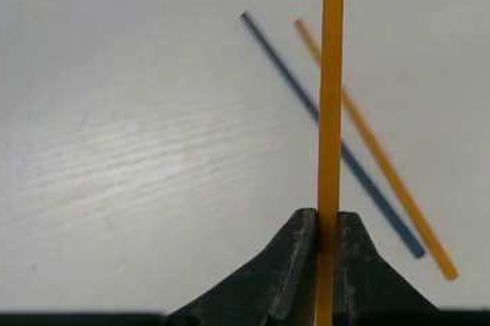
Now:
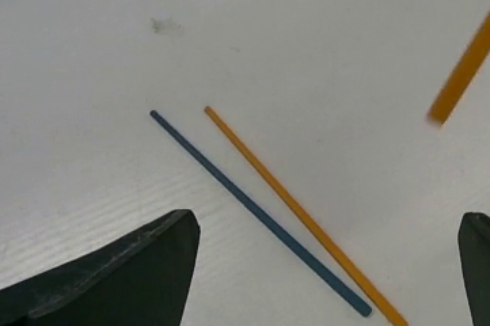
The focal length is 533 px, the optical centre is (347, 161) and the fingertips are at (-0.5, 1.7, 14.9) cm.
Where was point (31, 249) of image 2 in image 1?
[108, 125]
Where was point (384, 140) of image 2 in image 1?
[469, 88]
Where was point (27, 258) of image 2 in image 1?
[104, 133]
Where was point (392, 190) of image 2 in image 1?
[467, 140]
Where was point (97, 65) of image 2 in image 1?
out of view
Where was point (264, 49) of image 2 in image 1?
out of view
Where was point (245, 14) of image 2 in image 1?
out of view
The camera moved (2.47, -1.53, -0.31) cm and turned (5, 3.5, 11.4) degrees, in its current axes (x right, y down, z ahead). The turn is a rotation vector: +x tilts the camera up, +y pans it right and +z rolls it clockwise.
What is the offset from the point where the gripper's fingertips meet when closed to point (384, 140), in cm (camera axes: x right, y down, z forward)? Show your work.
In image 1: (469, 88)
Lens distortion: small
With the camera's turn undone = (469, 88) rotated by (-5, -3.5, -11.4) degrees = (422, 116)
Shift in x = 422 - 384 = 38 px
Pixels from centre = 422 - 347 = 75 px
Depth = (focal length × move right - pixels from centre × move ahead) / shift = (533 × 2.47 - 75 × (-0.31)) / 38 = (1316.51 - (-23.25)) / 38 = 1339.76 / 38 = 35.3 cm
Right of the camera = (x - centre x) × depth / focal length = (384 - 347) × 35.3 / 533 = 2.5 cm
Down from the camera = (y - centre y) × depth / focal length = (140 - 161) × 35.3 / 533 = -1.4 cm
Offset = (right, down, depth) - fingertips = (2.5, -1.4, 35.3) - (-0.5, 1.7, 14.9) = (3.0, -3.1, 20.4) cm
Between the fingers? no
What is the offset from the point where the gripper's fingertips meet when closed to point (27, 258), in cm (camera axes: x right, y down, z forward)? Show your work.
In image 1: (104, 133)
Lens distortion: small
With the camera's turn undone = (104, 133) rotated by (-5, -3.5, -11.4) degrees = (67, 233)
Shift in x = 67 - 27 = 40 px
Pixels from centre = 67 - 347 = -280 px
Depth = (focal length × move right - pixels from centre × move ahead) / shift = (533 × 2.47 - (-280) × (-0.31)) / 40 = (1316.51 - 86.8) / 40 = 1229.71 / 40 = 30.7 cm
Right of the camera ≈ -18.6 cm
Down from the camera ≈ 5.7 cm
Offset = (right, down, depth) - fingertips = (-18.6, 5.7, 30.7) - (-0.5, 1.7, 14.9) = (-18.1, 4.0, 15.8) cm
Between the fingers? no
